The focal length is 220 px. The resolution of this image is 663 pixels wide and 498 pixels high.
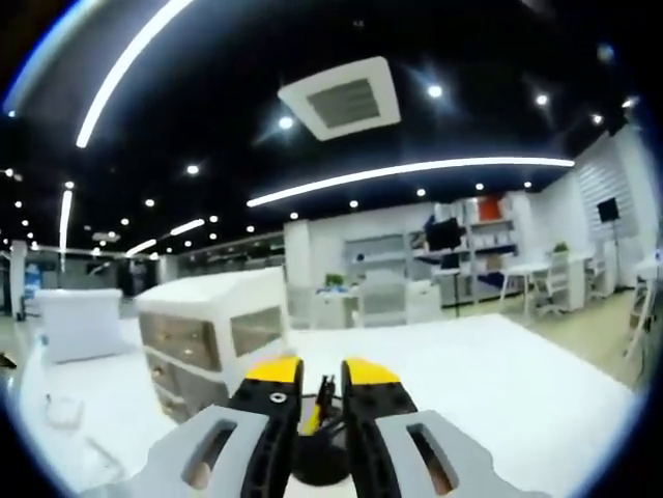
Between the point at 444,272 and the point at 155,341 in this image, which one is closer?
the point at 155,341

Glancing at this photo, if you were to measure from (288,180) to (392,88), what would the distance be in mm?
2488

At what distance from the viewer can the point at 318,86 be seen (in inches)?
55.04

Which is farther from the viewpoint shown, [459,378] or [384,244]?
[384,244]

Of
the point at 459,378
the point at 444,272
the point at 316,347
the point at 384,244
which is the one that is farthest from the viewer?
the point at 384,244

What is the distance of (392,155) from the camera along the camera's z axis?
3.018 m

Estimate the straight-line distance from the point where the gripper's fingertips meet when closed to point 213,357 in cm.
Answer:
15.1

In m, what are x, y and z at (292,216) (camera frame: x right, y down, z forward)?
(-0.866, -1.060, 5.559)

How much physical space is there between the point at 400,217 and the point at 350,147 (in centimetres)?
272.7

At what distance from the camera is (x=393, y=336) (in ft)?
2.428

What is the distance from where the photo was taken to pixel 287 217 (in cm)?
560.5

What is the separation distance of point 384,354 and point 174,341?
53.9cm

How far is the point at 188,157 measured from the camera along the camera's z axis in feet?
7.837

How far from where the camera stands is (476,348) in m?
0.458

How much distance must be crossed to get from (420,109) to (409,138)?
60.8cm

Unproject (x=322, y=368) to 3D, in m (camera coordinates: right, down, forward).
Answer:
(-0.009, 0.291, 0.522)

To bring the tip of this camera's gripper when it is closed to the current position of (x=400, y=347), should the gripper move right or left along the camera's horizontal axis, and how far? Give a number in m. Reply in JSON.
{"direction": "right", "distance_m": 0.218}

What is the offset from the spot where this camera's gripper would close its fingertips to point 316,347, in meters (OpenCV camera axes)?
(-0.045, 0.259, 0.599)

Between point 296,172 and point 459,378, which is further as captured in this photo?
point 296,172

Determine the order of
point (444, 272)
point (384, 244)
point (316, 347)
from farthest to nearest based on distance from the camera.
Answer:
point (384, 244) → point (444, 272) → point (316, 347)

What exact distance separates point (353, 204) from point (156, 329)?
5.132 meters

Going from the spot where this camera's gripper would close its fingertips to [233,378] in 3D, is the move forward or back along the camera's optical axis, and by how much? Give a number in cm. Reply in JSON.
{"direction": "forward", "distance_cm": 7.1}

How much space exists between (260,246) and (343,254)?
2.160 meters

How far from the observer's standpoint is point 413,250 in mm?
4612

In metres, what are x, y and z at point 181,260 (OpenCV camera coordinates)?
(-4.136, 0.101, 5.315)

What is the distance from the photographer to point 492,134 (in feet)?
7.027

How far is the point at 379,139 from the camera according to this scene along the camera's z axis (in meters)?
2.628
